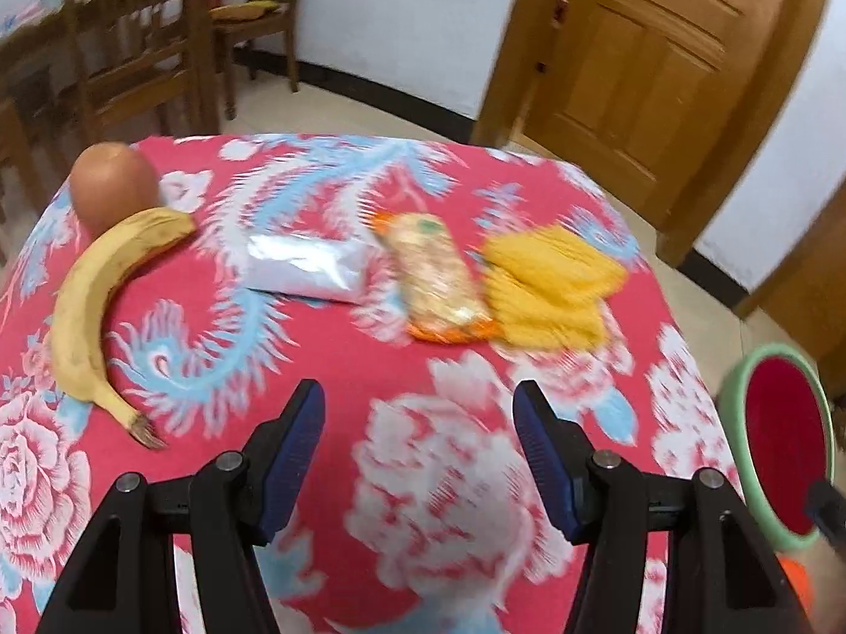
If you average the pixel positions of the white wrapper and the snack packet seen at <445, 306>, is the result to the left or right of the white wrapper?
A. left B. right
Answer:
B
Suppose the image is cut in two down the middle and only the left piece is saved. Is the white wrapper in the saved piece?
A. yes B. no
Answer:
A
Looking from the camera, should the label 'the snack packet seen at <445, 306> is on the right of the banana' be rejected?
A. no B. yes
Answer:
A
